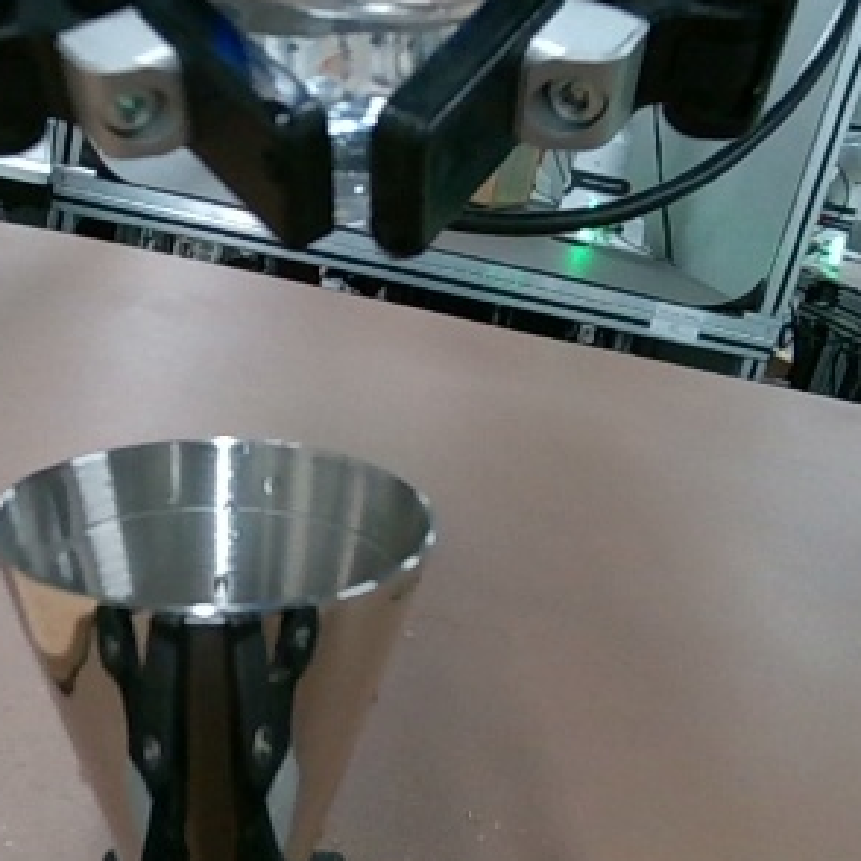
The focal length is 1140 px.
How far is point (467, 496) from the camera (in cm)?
68.1
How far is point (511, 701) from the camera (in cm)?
44.8
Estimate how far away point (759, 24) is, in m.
0.208
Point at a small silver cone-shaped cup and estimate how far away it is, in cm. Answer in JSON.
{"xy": [229, 645], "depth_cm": 11.4}
